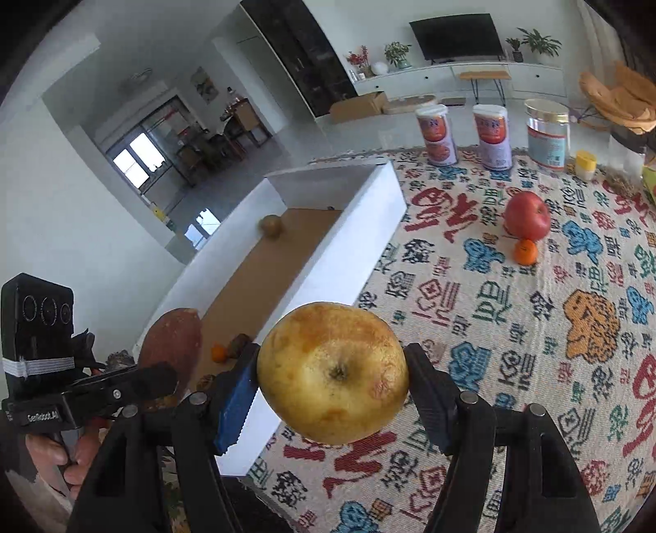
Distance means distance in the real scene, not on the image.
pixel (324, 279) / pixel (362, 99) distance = 276 cm
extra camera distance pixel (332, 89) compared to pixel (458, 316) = 226 cm
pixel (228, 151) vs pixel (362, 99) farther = pixel (228, 151)
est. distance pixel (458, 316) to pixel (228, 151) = 461 cm
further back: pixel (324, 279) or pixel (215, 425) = pixel (324, 279)
